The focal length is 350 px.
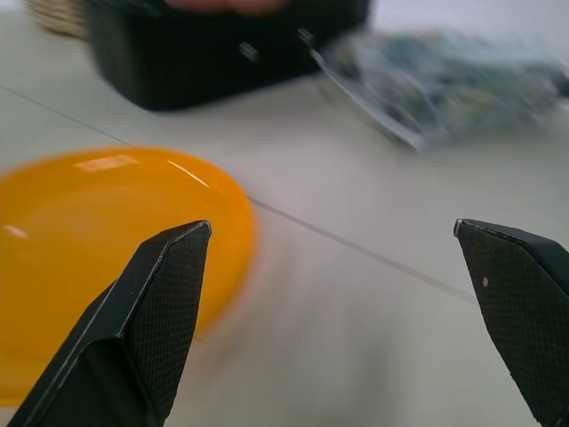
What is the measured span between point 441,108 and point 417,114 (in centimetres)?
2.6

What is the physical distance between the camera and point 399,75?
356mm

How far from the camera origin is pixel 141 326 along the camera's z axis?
0.201 feet

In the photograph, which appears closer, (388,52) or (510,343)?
(510,343)

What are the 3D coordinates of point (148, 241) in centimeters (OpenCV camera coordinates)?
(-3.0, 0.6, 8.1)

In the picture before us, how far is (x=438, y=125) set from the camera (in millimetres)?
365

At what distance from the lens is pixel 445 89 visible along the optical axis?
356mm

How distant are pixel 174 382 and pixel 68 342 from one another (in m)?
0.024

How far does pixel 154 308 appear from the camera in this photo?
0.215 ft

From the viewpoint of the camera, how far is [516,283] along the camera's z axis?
7.5 cm

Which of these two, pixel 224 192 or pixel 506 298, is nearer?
pixel 506 298

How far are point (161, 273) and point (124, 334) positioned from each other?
1.5 cm

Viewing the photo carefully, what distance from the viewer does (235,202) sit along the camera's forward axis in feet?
0.846

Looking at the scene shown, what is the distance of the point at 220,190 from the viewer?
0.875 ft

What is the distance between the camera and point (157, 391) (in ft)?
0.214

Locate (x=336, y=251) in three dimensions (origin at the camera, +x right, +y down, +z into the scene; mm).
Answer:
(40, 26, 245)

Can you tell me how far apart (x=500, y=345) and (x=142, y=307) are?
0.080 m

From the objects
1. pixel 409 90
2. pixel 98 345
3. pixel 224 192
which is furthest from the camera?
pixel 409 90

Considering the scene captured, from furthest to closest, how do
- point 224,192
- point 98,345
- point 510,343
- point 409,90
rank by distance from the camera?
point 409,90 → point 224,192 → point 510,343 → point 98,345

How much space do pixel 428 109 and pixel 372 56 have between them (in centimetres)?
8.8

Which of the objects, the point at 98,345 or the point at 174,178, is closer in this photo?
the point at 98,345

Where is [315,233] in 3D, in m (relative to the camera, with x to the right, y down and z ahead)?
(0.026, 0.015, 0.257)
